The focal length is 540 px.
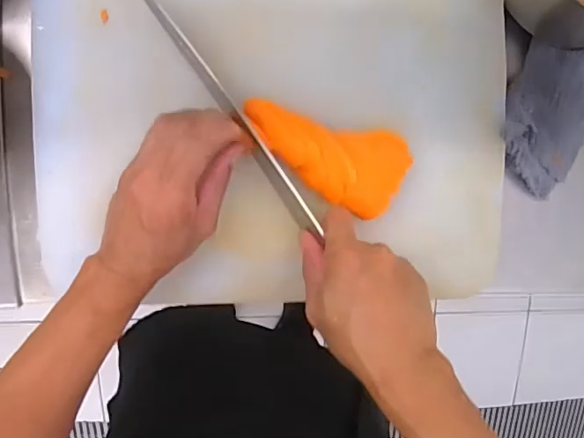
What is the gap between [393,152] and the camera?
1.368ft

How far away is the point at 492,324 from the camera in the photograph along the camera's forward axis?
1395 mm

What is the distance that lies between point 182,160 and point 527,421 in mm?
1654

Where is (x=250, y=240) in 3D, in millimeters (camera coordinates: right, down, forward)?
(-33, 17, 433)

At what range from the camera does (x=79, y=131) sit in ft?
1.328

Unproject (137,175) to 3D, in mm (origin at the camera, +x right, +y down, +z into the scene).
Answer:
(-103, -31, 356)

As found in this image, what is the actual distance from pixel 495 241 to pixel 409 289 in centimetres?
14.0

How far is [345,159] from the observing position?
0.408m

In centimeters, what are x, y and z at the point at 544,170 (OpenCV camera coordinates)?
(23.4, -5.3, 46.5)

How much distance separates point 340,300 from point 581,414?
168.8 cm

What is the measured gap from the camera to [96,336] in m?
0.353

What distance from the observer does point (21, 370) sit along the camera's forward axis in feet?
1.062

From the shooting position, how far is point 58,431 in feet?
1.059

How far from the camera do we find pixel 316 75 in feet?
1.346

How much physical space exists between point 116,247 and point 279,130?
14.9 centimetres

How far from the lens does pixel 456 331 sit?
137.4 cm
